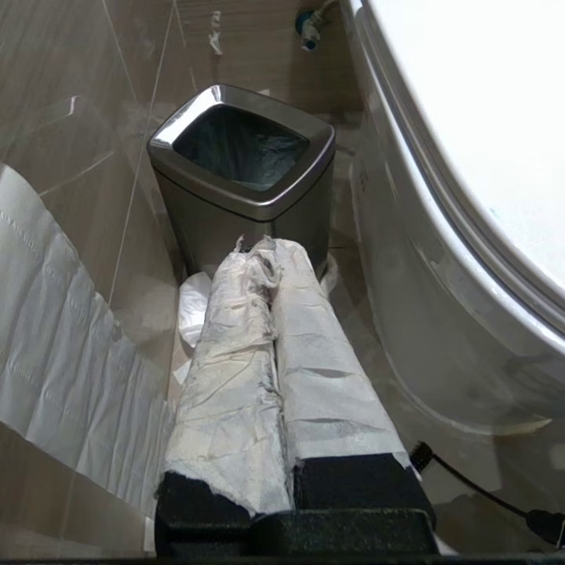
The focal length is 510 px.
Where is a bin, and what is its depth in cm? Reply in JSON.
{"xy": [239, 150], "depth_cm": 77.5}
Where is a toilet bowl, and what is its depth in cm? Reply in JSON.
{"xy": [532, 175], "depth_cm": 37.6}
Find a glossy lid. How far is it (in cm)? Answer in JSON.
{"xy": [560, 89], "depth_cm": 41.4}
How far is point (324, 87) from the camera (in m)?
1.08
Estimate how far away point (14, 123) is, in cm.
38.2
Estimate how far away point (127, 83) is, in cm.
66.6
